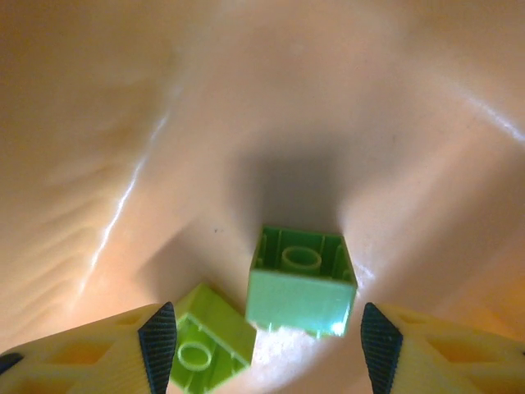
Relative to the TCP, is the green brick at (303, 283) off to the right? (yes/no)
yes
